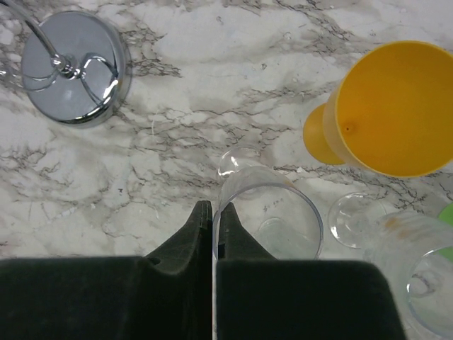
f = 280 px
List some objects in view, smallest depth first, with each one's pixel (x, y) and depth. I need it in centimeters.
yellow plastic goblet: [391, 113]; 22.2 cm
round chrome metal stand: [99, 82]; 34.7 cm

